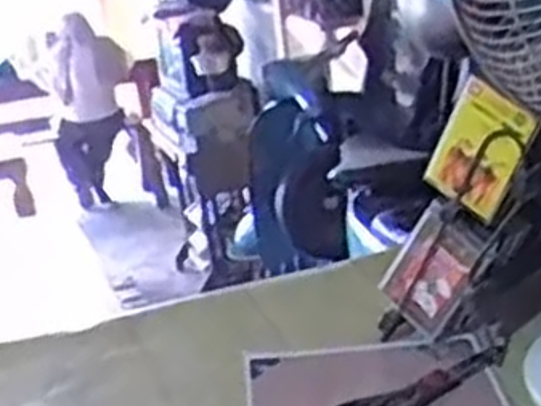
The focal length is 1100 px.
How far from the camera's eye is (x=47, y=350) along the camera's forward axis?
3.557ft

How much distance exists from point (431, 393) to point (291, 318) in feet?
0.89

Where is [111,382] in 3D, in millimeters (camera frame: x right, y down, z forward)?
(-144, 164, 1004)

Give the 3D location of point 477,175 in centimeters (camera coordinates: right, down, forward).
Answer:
(17.2, -2.3, 90.6)

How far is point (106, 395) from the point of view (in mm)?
976

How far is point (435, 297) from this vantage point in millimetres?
964

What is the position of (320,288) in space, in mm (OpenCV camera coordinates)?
(52, 89, 1148)

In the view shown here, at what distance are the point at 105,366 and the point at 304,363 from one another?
0.21 meters

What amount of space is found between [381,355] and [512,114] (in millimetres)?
258

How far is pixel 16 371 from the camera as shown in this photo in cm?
105.4

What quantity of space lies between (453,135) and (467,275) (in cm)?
13.1

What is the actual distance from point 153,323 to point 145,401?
0.626 feet

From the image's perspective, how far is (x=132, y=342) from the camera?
110.0cm

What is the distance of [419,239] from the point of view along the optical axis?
0.97m

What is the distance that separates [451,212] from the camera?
0.93m

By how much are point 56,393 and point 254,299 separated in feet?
0.88

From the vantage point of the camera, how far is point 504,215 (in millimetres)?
925

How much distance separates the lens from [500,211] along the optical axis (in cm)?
91.9
